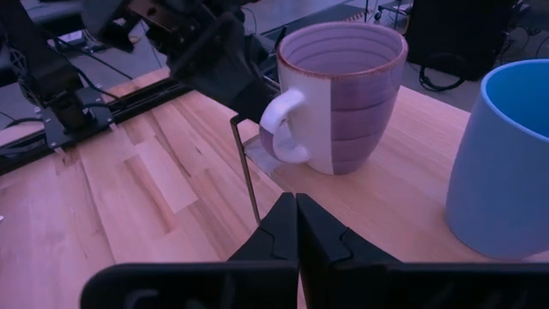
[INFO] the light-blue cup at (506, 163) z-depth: 5.0 inches
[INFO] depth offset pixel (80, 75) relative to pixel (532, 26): -58.0 inches
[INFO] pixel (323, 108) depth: 7.4 inches
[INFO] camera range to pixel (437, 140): 10.1 inches
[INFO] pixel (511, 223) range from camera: 5.6 inches
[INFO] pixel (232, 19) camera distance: 7.4 inches
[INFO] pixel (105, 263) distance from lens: 14.4 inches
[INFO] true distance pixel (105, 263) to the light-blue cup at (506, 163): 17.0 inches
